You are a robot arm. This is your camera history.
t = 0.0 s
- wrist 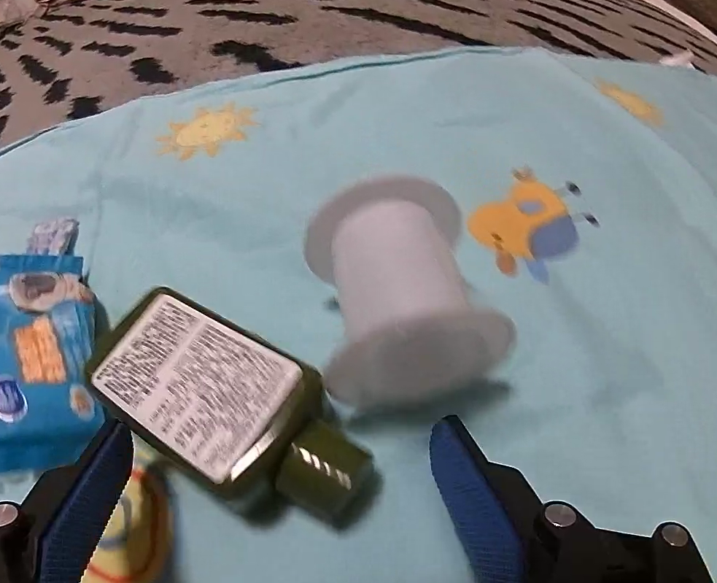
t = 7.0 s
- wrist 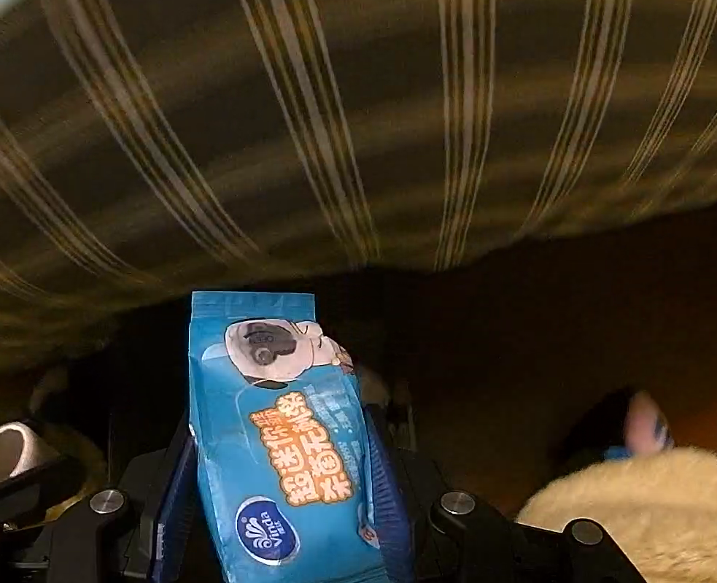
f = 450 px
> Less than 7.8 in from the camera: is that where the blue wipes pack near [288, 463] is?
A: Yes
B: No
A
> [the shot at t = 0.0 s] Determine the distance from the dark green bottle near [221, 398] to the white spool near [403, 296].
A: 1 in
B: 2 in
B
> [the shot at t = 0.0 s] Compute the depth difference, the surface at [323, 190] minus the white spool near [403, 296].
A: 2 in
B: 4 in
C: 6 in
B
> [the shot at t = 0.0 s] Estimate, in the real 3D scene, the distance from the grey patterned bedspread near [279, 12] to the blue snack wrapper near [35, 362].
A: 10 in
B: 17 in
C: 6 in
B
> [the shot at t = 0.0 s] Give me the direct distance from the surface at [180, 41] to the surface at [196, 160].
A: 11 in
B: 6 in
A
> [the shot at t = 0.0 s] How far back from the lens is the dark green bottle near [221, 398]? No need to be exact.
4 in.
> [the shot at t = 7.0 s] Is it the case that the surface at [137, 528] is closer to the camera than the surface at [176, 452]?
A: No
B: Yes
B
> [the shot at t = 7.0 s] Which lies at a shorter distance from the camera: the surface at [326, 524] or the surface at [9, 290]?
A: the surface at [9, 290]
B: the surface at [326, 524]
B
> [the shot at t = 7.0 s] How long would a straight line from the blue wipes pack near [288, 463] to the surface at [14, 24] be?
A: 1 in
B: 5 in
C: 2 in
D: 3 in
B
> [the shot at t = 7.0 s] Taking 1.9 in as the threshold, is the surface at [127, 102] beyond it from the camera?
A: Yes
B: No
A
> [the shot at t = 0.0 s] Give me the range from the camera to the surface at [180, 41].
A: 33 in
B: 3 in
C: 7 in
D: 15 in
D
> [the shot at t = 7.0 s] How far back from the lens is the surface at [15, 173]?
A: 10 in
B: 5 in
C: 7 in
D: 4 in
D
